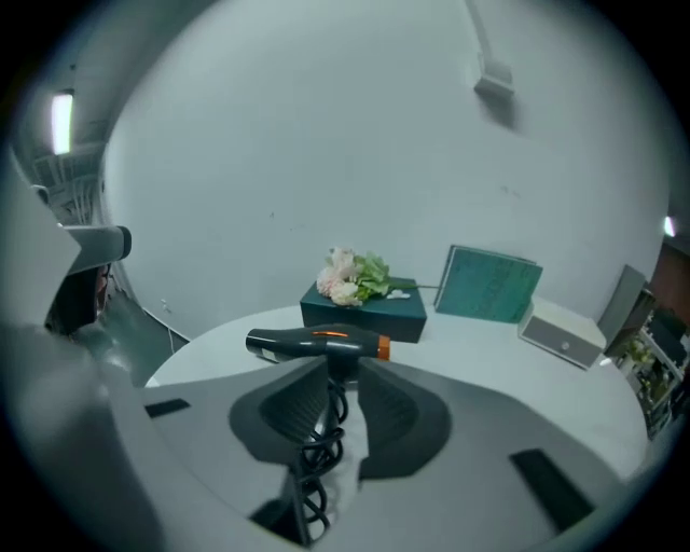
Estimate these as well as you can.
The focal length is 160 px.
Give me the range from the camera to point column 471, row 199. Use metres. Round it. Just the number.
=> 0.29
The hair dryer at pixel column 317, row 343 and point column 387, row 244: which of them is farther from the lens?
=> point column 387, row 244
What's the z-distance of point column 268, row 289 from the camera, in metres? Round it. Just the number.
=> 0.51
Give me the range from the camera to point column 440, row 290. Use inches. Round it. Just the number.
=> 15
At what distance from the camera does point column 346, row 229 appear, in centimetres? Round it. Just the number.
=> 38
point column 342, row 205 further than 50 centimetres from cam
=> no
